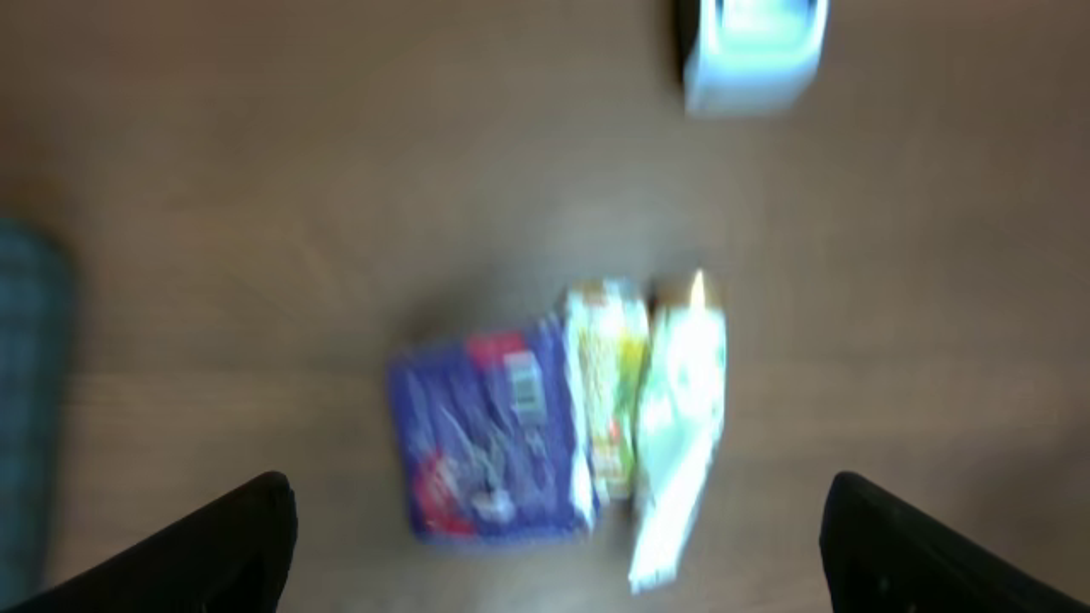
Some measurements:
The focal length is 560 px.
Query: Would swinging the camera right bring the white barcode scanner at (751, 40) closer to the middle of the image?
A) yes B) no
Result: A
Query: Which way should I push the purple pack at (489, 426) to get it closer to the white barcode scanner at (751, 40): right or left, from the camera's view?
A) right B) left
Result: A
